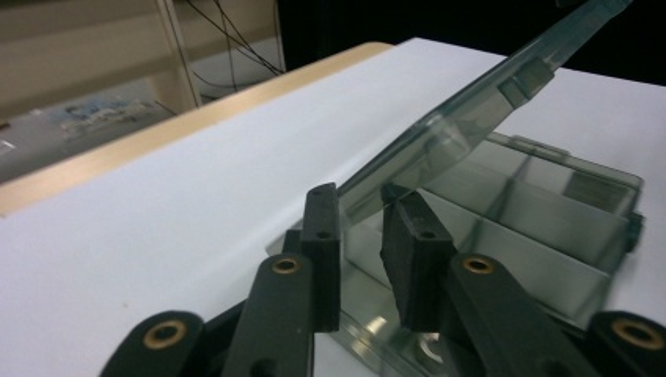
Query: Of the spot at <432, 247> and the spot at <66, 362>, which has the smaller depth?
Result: The spot at <432, 247>, by the look of it.
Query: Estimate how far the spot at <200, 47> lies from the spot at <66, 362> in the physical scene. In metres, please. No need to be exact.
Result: Estimated: 1.52 metres.
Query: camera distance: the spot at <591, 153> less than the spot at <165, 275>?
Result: no
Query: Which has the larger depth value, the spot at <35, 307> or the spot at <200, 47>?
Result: The spot at <200, 47> is farther.
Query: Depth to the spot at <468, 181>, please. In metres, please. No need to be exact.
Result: 0.24 metres or so.
